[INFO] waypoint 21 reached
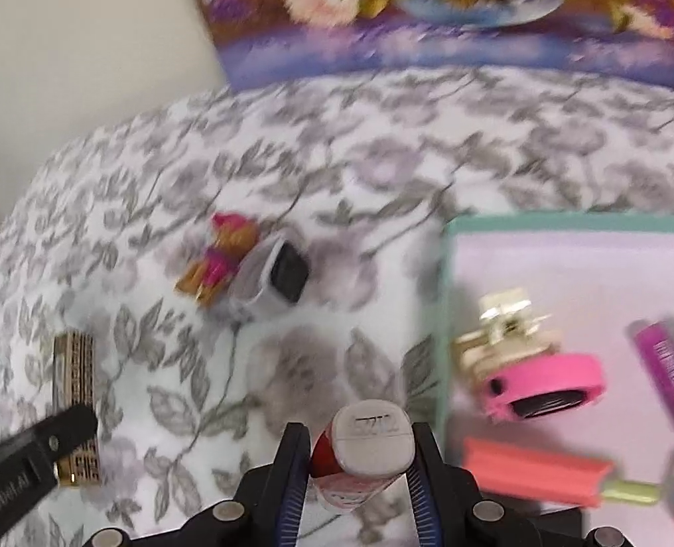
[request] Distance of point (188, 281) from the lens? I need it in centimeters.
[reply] Approximately 26.4 centimetres.
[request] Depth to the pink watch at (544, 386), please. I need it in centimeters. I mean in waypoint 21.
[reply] Approximately 15.3 centimetres.
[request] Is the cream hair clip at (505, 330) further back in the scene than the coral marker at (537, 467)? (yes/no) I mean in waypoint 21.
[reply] Yes.
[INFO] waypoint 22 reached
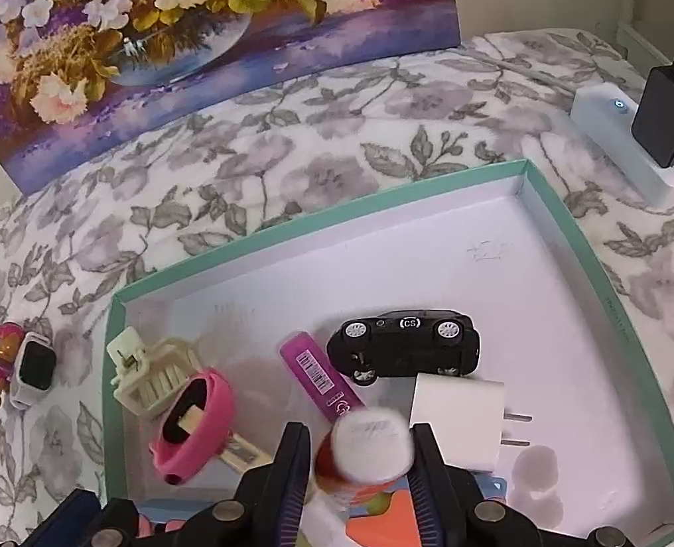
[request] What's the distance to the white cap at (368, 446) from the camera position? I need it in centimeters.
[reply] Approximately 10.0 centimetres.
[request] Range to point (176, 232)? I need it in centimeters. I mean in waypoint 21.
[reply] Approximately 36.0 centimetres.
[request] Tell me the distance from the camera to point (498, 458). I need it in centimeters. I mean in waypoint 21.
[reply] Approximately 14.6 centimetres.
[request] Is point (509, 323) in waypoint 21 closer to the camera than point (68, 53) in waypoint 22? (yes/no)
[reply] Yes.
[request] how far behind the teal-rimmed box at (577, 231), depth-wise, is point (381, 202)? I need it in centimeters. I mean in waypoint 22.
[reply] Approximately 4.6 centimetres.
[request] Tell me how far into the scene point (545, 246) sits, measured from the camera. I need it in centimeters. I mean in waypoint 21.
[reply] Approximately 23.8 centimetres.
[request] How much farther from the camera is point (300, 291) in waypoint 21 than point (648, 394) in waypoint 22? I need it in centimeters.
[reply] 12.2 centimetres.
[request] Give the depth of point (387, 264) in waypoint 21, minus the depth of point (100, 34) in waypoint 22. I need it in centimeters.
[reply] -5.6 centimetres.
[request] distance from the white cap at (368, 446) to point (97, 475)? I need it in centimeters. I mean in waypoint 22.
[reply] Approximately 23.0 centimetres.
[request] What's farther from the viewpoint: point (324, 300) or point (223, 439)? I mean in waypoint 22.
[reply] Point (324, 300).
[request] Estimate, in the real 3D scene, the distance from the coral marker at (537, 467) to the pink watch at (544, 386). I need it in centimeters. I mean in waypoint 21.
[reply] Approximately 3.5 centimetres.
